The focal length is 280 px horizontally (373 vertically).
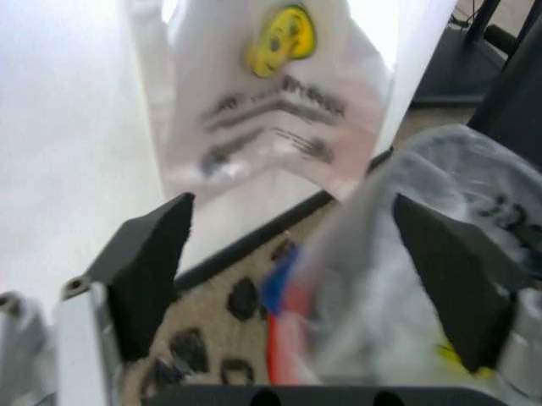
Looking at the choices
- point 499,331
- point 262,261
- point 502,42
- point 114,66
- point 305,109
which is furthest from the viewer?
point 502,42

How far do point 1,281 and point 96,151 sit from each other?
0.506ft

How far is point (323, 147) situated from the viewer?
0.416m

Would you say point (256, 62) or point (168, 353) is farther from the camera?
point (168, 353)

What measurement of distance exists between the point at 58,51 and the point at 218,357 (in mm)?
416

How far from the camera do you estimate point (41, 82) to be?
0.224 m

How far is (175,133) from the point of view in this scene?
0.318 meters

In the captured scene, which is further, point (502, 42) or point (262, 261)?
point (502, 42)

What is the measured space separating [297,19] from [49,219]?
32.8cm

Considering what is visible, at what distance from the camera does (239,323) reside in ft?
1.746

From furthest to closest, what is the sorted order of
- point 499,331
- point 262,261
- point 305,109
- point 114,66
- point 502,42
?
1. point 502,42
2. point 262,261
3. point 305,109
4. point 114,66
5. point 499,331

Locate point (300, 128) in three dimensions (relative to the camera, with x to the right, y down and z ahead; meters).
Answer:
(0.044, -0.087, 0.413)

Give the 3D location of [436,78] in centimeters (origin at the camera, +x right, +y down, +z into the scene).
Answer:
(64.9, -37.8, 107.3)

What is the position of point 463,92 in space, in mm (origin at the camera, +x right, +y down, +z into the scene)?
(743, -330, 1054)

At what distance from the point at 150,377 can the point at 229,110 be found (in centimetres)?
36.3

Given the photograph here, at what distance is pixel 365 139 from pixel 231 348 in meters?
0.360

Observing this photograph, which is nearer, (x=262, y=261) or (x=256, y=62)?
(x=256, y=62)

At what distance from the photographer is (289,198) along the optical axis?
1.959ft

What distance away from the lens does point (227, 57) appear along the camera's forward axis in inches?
11.52

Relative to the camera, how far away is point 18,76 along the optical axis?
0.213 m

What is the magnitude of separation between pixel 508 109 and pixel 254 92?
0.663 m

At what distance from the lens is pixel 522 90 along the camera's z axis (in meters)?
0.628

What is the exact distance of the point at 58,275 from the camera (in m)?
0.338
